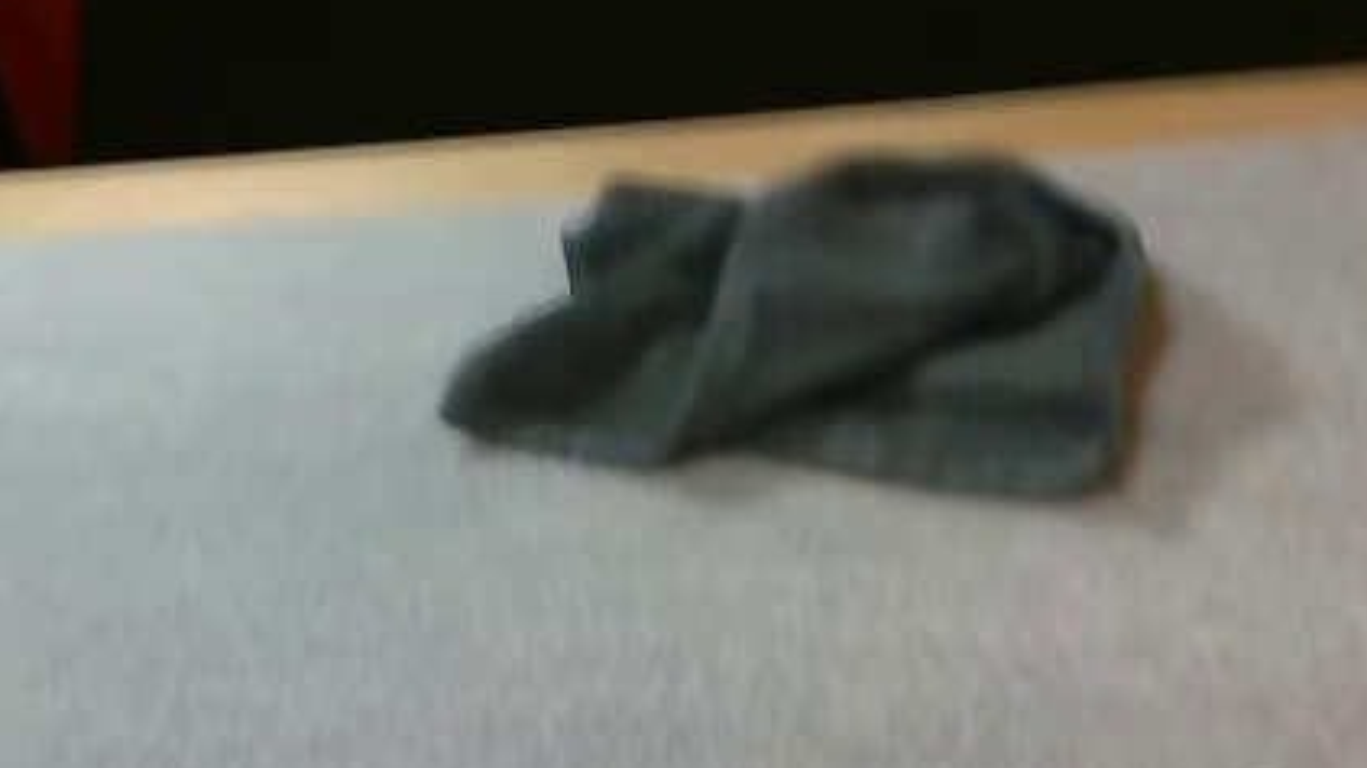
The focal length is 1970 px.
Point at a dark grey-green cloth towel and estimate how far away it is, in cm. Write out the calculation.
Pixel: (889, 315)
Edges: (567, 294), (1136, 337)
Size in the image = sqrt((1136 - 567)^2 + (337 - 294)^2) = 571 px
Physical size: about 19.6 cm
Distance from the camera = focal length * physical size / size in the image = 1970 * 19.6 / 571 = 67.6 cm
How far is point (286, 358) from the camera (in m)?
0.777
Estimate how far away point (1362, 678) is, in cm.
54.2
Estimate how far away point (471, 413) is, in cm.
70.7
